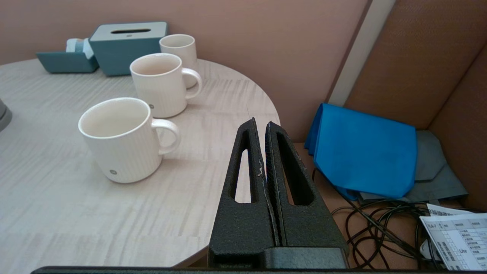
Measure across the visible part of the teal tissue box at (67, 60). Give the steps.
Actual span ≈ 5.2 cm
Endpoints: (67, 52), (67, 72)
Span in the image = 72 − 52 = 20 px
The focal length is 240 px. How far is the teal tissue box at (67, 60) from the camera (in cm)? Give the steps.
Distance from the camera = focal length × actual span ÷ span in the image = 240 × 5.2 ÷ 20 = 62.4 cm
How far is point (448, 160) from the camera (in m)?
0.72
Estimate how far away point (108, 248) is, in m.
0.30
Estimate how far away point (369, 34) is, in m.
0.65
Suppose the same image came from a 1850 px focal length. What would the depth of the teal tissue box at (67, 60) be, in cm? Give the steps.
Distance from the camera = focal length × actual span ÷ span in the image = 1850 × 5.2 ÷ 20 = 481.0 cm
